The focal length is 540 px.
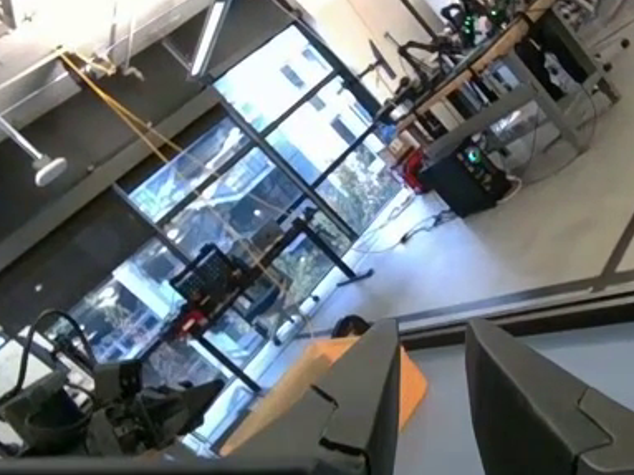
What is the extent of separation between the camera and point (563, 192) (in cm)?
298.4

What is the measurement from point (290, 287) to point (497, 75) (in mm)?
2613

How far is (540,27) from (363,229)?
251.5cm

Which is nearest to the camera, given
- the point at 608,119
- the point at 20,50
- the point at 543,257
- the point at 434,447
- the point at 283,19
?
the point at 434,447

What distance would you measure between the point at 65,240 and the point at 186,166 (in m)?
1.17

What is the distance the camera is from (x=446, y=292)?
319.0cm

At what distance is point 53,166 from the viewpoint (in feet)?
15.66

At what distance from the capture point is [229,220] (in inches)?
198.98

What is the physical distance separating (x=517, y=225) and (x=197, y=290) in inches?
110.38

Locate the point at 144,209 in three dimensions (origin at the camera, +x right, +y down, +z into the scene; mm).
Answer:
(-1471, -237, 4951)

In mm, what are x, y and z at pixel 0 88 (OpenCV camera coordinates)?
(-2317, -1099, 4390)

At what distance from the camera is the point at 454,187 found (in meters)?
4.01

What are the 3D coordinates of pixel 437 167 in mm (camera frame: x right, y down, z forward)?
(922, -525, 4016)

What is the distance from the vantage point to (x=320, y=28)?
5137mm

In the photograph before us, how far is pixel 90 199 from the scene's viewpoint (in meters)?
4.87

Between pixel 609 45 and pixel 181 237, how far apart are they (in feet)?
13.26

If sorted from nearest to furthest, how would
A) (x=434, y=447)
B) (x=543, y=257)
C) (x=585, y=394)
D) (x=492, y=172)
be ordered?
1. (x=585, y=394)
2. (x=434, y=447)
3. (x=543, y=257)
4. (x=492, y=172)

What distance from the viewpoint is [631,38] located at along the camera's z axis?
4.17 metres

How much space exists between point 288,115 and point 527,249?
3.02m

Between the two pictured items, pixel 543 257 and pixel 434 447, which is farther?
pixel 543 257

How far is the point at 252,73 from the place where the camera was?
520.4 cm

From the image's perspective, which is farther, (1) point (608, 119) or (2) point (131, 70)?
(2) point (131, 70)

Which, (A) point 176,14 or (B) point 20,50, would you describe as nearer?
(B) point 20,50
